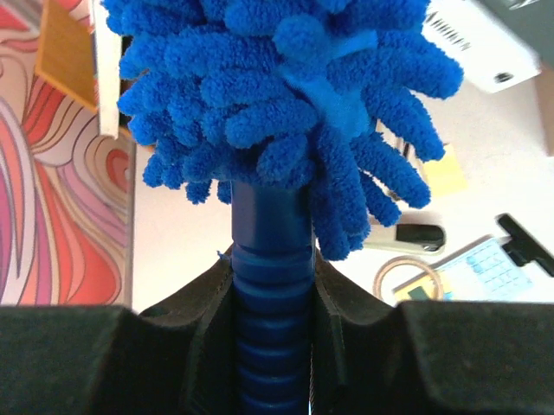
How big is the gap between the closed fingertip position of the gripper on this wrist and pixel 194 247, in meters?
0.50

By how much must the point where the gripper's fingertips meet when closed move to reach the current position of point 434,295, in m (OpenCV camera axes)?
(0.221, 0.105, 0.322)

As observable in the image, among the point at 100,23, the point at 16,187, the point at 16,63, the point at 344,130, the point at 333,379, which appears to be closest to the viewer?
the point at 333,379

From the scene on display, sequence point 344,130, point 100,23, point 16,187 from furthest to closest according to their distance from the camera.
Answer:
point 16,187 > point 100,23 > point 344,130

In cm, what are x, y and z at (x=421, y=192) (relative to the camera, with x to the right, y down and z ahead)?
(3.7, -0.4, 8.7)

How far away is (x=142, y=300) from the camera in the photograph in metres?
0.62

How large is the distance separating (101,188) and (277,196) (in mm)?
704

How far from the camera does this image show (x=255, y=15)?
0.244ft

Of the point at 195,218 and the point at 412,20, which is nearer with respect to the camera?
the point at 412,20

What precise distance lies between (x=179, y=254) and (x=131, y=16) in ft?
1.90

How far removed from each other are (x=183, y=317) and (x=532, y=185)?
58.6cm

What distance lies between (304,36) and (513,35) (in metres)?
0.27

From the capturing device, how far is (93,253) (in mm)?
643

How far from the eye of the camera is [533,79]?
54.4 centimetres

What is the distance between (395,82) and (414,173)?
24 millimetres

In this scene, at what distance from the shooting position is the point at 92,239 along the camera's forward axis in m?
0.64

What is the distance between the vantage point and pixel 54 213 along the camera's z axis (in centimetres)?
57.6

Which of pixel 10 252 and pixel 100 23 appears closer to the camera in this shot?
pixel 100 23

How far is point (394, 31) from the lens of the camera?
83 millimetres

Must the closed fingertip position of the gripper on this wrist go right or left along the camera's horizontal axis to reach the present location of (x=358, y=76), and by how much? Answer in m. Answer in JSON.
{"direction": "right", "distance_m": 0.022}

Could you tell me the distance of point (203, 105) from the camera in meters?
0.09

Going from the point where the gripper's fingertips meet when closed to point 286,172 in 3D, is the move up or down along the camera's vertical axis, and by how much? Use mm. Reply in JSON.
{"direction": "up", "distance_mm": 26}

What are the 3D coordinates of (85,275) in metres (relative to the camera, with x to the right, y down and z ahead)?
(-0.349, 0.124, 0.613)

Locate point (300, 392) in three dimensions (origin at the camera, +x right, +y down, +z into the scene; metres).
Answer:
(0.007, 0.057, 0.103)

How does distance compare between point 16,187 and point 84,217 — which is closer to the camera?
point 16,187

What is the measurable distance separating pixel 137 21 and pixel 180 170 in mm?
40

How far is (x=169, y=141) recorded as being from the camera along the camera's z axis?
96mm
